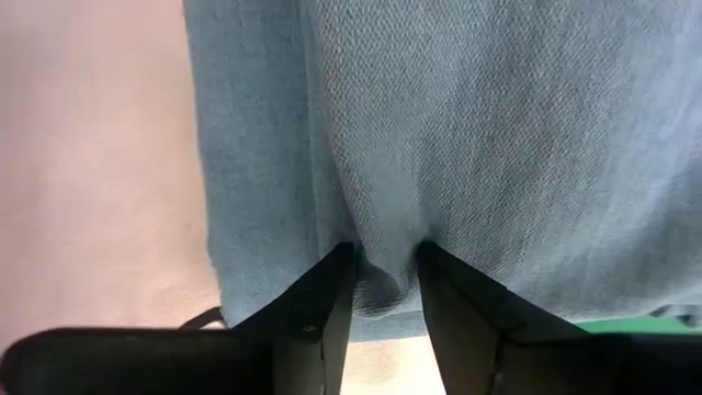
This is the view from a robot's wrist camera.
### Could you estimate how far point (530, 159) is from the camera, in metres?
0.104m.

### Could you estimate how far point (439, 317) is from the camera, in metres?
0.095m.

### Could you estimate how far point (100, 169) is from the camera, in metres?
0.135m.

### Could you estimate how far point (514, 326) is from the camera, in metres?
0.061m.

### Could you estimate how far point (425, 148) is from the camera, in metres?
0.102m.

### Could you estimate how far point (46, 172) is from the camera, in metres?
0.136m.

